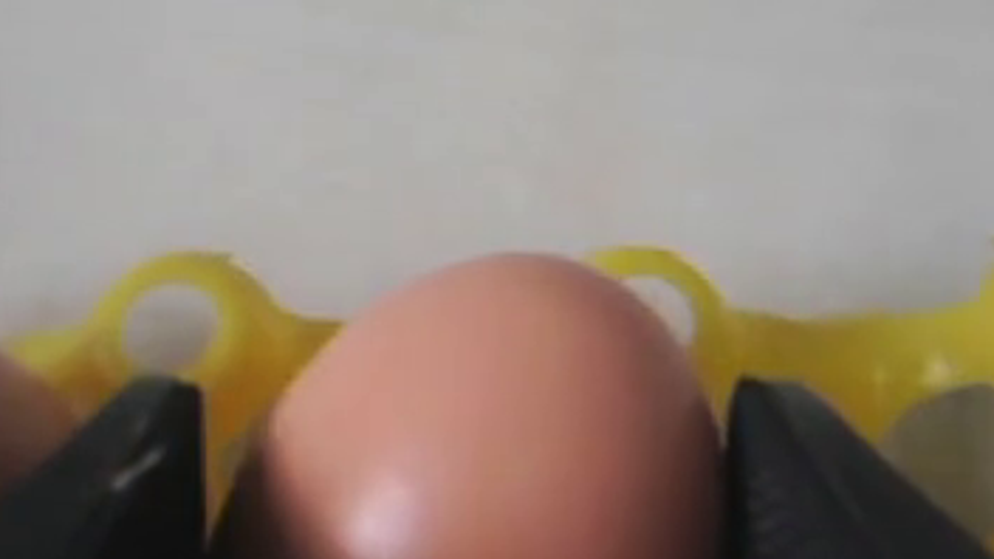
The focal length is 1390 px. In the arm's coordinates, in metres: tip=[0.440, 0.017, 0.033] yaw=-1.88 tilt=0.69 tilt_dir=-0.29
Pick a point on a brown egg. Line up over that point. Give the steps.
Brown egg: pixel (470, 537)
Going straight down, the gripper lands at: (473, 476)
Gap right in the image ≈ -0.001 m
Gap up in the image ≈ -0.007 m
Image right, in the arm's axes = (cos(yaw), sin(yaw)) = (cos(-1.88), sin(-1.88)) = (-0.304, -0.953)
Image up, in the arm's axes = (-sin(yaw), cos(yaw)) = (0.953, -0.304)
Move = gap right · image right + gap up · image up = -0.001 · (-0.304, -0.953) + (-0.007) · (0.953, -0.304) = (-0.006, 0.003) m
Goal = tip + move = (0.440, 0.017) + (-0.006, 0.003) = (0.434, 0.020) m
Length of the move = √((-0.006)² + 0.003²) = 0.007 m
Lined up to begin with (within 0.02 m)? 0.007 < 0.02, so yes
